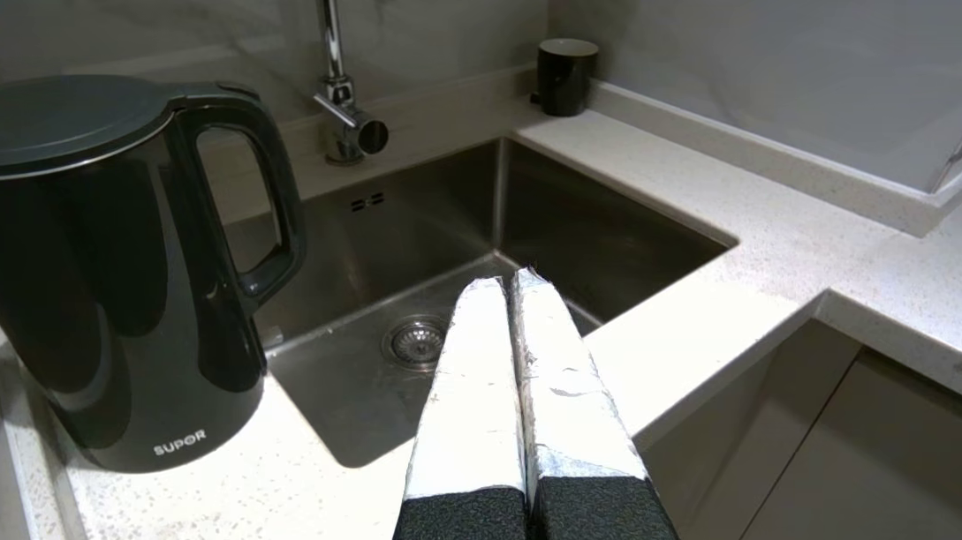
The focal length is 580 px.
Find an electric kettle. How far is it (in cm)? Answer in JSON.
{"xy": [92, 265], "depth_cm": 29.7}
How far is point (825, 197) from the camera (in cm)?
67.9
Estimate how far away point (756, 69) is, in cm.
67.7
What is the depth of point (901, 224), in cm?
63.2
